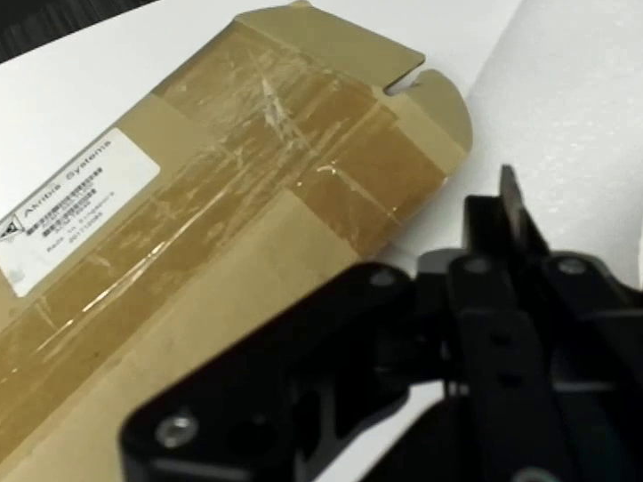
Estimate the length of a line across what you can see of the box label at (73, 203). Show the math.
Actual size ≈ 7.7 cm
Endpoints: (2, 269), (136, 146)
Size in pixels = √((136 - 2)² + (269 - 146)²) = 182 px
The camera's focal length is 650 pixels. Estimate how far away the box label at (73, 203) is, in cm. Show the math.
Distance = focal length · actual size / size in pixels = 650 · 7.7 / 182 = 27.5 cm
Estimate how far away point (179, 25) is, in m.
0.414
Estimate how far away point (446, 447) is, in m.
0.085
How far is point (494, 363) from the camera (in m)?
0.092
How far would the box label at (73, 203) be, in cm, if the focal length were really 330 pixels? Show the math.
Distance = focal length · actual size / size in pixels = 330 · 7.7 / 182 = 14.0 cm
